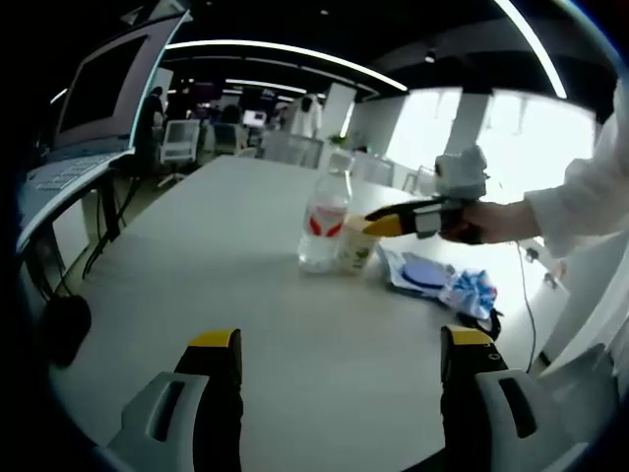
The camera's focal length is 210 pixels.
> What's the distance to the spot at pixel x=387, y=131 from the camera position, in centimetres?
Close to 435 cm.
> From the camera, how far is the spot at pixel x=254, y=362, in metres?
The camera is 0.17 m from the spot at pixel x=254, y=362.
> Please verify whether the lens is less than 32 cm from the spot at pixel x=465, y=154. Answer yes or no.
Yes
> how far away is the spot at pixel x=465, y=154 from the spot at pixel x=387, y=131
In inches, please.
They're about 198 in apart.
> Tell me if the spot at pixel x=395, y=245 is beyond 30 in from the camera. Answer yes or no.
No
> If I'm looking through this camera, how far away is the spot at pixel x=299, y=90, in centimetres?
The camera is 484 cm from the spot at pixel x=299, y=90.
